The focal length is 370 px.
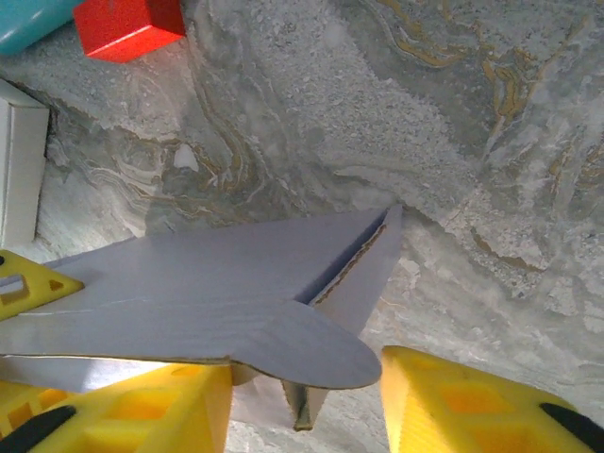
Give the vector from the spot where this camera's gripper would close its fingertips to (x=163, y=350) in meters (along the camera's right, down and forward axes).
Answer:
(-0.033, -0.007, -0.008)

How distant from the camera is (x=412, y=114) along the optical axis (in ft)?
0.632

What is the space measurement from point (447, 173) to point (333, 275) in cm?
10.8

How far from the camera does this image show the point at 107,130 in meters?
0.280

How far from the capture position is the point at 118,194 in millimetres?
291

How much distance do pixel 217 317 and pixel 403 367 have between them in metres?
0.047

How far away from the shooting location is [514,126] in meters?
0.176

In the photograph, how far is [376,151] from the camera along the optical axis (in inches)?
8.04

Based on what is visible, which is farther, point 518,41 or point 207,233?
point 207,233

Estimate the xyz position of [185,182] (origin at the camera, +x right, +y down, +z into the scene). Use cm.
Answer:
(-8.4, -3.2, 26.1)

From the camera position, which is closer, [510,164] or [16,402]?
[16,402]

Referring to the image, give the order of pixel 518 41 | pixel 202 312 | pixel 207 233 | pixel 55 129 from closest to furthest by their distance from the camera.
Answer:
pixel 202 312 < pixel 518 41 < pixel 207 233 < pixel 55 129

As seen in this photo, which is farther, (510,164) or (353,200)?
(353,200)

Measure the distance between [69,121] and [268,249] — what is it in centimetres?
23.9

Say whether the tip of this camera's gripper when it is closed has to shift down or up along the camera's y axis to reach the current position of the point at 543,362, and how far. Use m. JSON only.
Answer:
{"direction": "down", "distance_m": 0.037}

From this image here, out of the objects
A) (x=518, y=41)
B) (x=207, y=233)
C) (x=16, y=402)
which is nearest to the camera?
(x=16, y=402)

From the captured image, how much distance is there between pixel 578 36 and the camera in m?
0.159

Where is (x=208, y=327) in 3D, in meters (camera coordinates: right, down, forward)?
(-0.024, 0.025, 0.092)

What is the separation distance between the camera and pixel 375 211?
0.198m

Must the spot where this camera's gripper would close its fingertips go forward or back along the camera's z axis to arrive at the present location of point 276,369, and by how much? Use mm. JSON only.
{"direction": "back", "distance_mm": 19}

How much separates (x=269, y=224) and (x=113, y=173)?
147 mm

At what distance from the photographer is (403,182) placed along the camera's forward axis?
7.96 inches

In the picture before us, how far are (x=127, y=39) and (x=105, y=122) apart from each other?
8.2cm

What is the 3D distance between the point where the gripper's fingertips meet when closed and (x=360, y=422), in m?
0.187

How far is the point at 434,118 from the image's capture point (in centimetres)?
18.9

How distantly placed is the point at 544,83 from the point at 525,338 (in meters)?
0.129

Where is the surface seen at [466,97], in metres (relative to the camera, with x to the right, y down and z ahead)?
(0.081, -0.064, 0.181)
